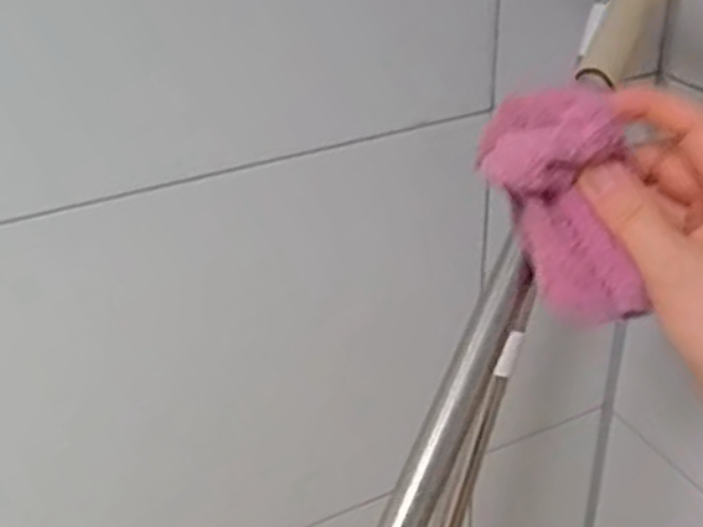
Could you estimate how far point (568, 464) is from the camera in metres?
1.31

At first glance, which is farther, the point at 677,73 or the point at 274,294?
the point at 274,294

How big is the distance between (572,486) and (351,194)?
72.2cm

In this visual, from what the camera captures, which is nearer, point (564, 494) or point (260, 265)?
point (260, 265)

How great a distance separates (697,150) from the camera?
1.134 feet

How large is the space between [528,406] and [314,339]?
0.27 meters

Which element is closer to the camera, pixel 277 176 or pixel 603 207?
pixel 603 207

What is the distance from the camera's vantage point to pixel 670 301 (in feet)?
1.10

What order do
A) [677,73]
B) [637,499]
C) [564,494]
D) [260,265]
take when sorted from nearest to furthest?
1. [677,73]
2. [260,265]
3. [637,499]
4. [564,494]

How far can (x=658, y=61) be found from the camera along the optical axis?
2.528 feet

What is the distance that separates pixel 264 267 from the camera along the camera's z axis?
0.84 m

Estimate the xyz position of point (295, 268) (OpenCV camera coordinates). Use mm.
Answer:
(-55, 5, 847)

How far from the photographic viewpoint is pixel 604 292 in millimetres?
356

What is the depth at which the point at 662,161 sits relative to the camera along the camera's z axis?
1.225 ft

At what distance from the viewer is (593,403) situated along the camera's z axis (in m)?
0.99

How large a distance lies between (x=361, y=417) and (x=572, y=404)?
10.29 inches

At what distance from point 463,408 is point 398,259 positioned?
49.7 centimetres

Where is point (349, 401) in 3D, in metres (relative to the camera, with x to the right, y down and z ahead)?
(-0.002, 0.140, 0.878)

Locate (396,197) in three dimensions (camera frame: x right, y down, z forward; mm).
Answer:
(43, -63, 829)

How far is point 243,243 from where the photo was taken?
82.9 cm

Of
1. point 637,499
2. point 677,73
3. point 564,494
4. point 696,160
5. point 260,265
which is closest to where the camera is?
point 696,160

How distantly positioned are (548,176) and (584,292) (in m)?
0.05

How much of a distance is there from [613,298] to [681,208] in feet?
0.20
